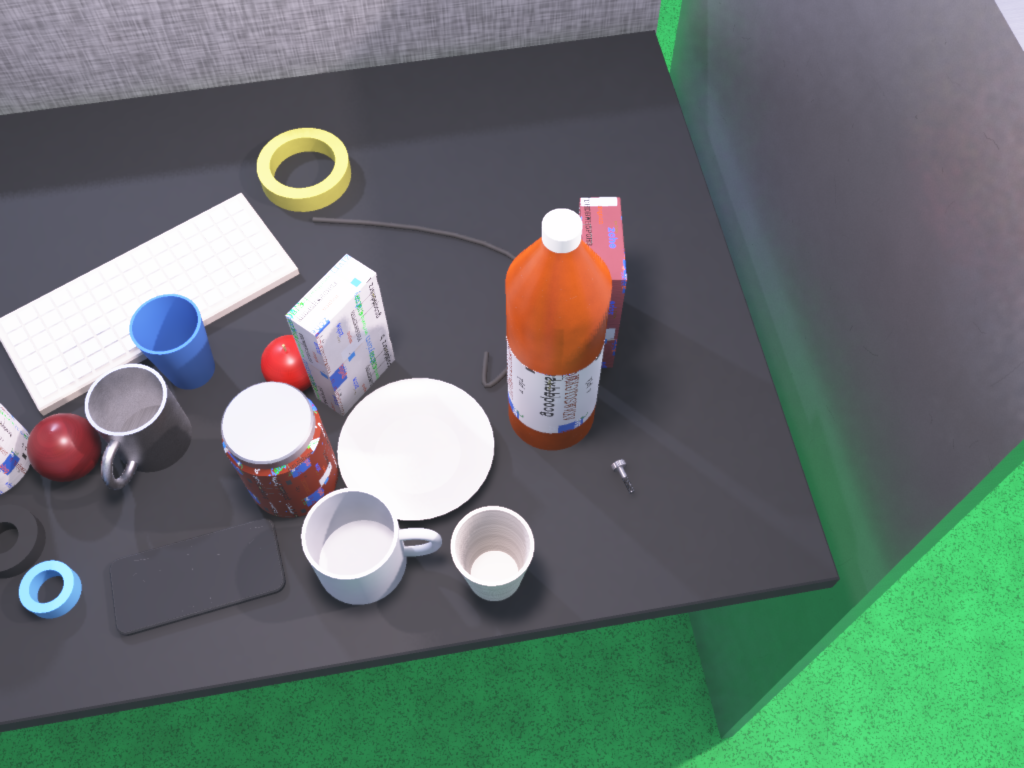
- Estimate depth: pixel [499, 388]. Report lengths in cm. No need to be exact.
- 105 cm.
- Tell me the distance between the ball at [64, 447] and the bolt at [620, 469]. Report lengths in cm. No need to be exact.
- 53 cm.
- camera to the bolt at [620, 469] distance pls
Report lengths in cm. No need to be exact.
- 100 cm.
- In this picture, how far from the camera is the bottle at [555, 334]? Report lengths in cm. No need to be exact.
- 82 cm.
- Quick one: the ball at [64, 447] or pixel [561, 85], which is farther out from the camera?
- Pixel [561, 85].
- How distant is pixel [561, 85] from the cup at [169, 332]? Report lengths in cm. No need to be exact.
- 56 cm.
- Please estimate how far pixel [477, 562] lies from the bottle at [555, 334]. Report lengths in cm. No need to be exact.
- 26 cm.
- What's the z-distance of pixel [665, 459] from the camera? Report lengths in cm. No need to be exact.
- 101 cm.
